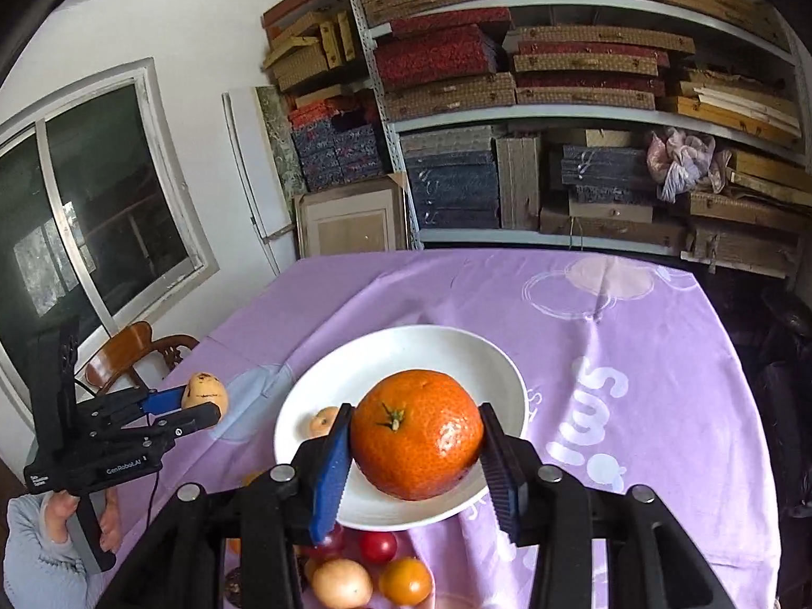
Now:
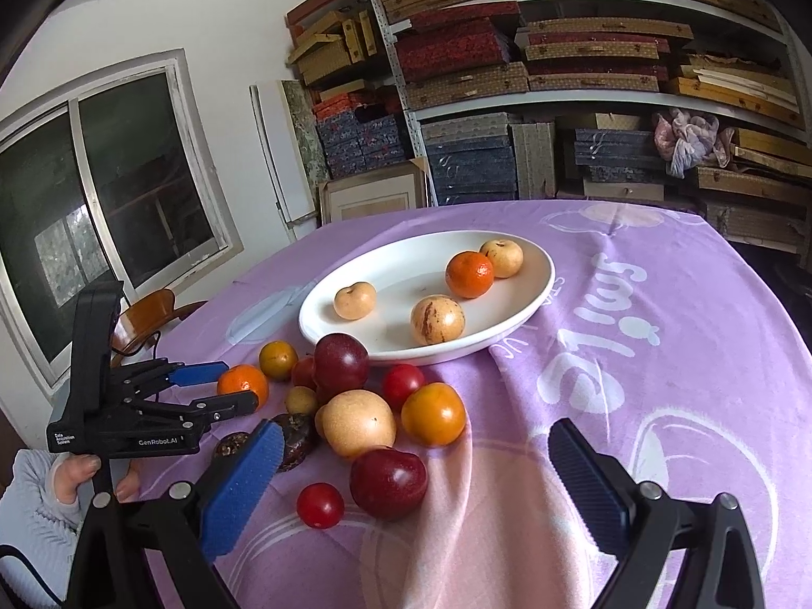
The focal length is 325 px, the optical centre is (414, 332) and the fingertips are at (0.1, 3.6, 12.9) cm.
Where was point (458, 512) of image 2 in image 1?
out of view
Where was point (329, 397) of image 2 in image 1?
[317, 565]
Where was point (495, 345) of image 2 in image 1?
[460, 512]
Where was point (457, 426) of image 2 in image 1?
[423, 593]
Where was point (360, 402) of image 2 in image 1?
[343, 578]
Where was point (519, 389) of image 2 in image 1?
[477, 558]
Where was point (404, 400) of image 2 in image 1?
[380, 569]
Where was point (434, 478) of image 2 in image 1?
out of view
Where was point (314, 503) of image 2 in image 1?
out of view
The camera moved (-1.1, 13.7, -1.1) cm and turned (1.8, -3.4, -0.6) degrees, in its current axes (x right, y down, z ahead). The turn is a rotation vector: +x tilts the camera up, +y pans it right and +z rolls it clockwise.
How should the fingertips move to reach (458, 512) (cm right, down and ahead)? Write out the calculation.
In image 1: out of view, so can't triangulate
Estimated depth: about 14.4 cm
Right of the camera: about 2.2 cm
Down from the camera: about 9.1 cm
From the fingertips = (right, down, depth) - fingertips = (2.2, 9.1, 14.4) - (0.1, 3.6, 12.9) = (2.1, 5.5, 1.5) cm
Would closing now pinch that exact spot? no
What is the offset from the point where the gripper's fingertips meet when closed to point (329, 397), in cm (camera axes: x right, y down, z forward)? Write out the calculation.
In image 1: (317, 565)
Lens distortion: too large to triangulate
Estimated depth: about 22.2 cm
Right of the camera: about -6.0 cm
Down from the camera: about 4.7 cm
From the fingertips = (right, down, depth) - fingertips = (-6.0, 4.7, 22.2) - (0.1, 3.6, 12.9) = (-6.1, 1.1, 9.3) cm
Would closing now pinch that exact spot? no
